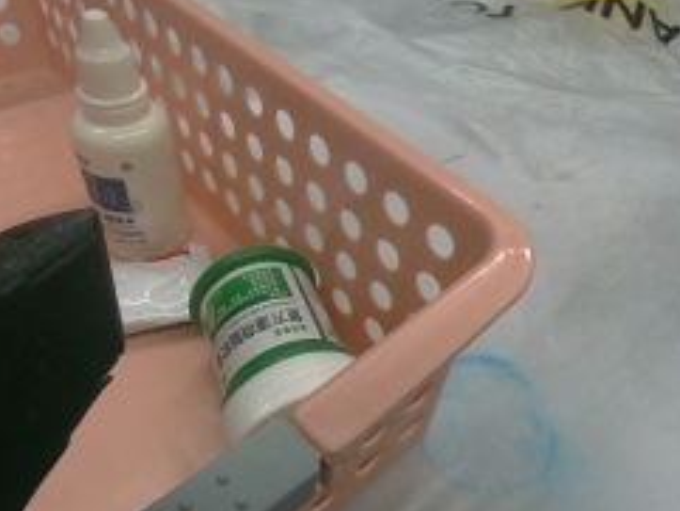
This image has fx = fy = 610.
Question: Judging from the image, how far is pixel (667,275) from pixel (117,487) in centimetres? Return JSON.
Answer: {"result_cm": 21.0}

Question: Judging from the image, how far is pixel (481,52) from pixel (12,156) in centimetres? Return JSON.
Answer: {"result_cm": 24.6}

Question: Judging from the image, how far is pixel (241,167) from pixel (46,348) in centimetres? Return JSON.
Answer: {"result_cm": 13.8}

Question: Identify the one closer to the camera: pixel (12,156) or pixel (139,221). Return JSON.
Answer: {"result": "pixel (139,221)"}

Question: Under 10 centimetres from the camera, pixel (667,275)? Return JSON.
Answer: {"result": false}

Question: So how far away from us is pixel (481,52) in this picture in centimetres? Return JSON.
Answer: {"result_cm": 35.1}

